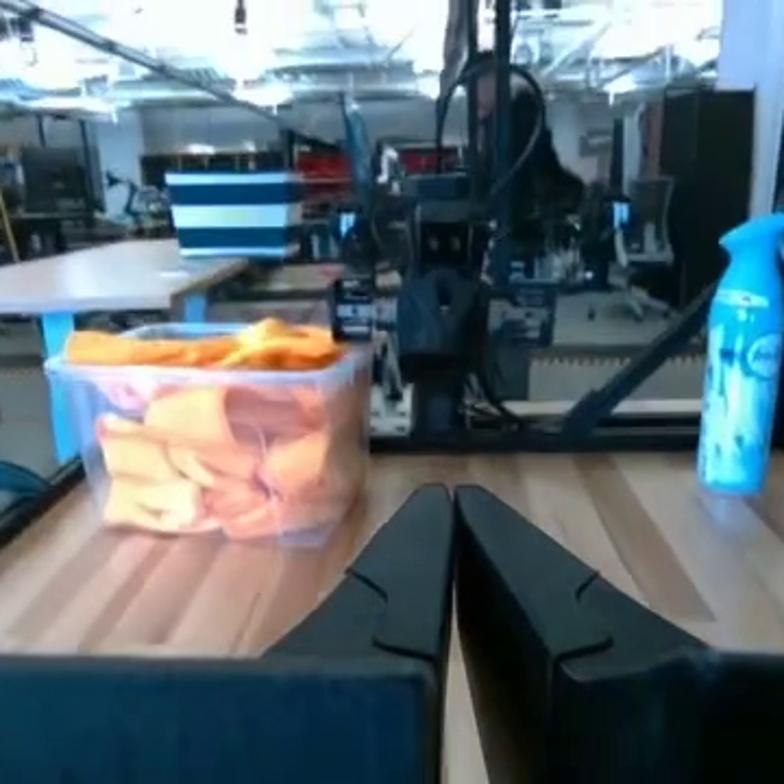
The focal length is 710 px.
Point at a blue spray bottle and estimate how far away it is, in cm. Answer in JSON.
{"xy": [745, 347], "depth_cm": 59.8}
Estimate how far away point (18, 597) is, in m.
0.51
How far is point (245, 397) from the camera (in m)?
0.54
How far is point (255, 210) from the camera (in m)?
2.16
